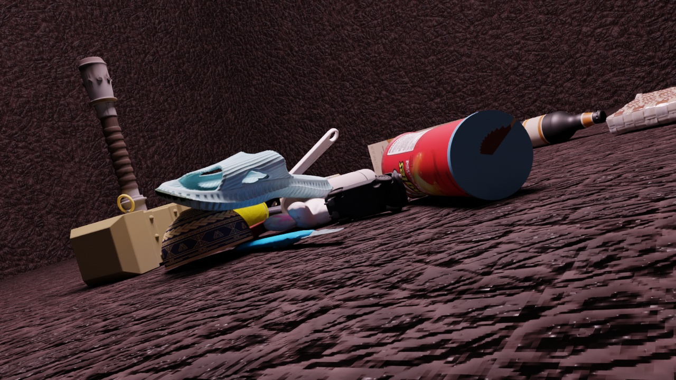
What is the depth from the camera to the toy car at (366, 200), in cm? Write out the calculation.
Edges: (327, 211), (405, 189)
Physical span parallel to the image plane ≈ 9.7 cm
Span in the image = √((405 − 327)² + (211 − 189)²) = 81 px
Focal length ≈ 480 px
Distance = focal length × physical span ÷ span in the image = 480 × 9.7 ÷ 81 = 57.5 cm
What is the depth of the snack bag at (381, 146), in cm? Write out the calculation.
Edges: (377, 174), (441, 125)
Physical span parallel to the image plane ≈ 15.9 cm
Span in the image = √((441 − 377)² + (174 − 125)²) = 81 px
Distance = focal length × physical span ÷ span in the image = 480 × 15.9 ÷ 81 = 94.2 cm
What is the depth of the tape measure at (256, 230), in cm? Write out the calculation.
Edges: (247, 238), (266, 230)
Physical span parallel to the image plane ≈ 3.0 cm
Span in the image = √((266 − 247)² + (238 − 230)²) = 21 px
Distance = focal length × physical span ÷ span in the image = 480 × 3.0 ÷ 21 = 68.6 cm
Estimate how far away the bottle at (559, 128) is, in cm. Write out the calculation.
Edges: (528, 134), (606, 115)
Physical span parallel to the image plane ≈ 15.5 cm
Span in the image = √((606 − 528)² + (134 − 115)²) = 80 px
Distance = focal length × physical span ÷ span in the image = 480 × 15.5 ÷ 80 = 93.0 cm
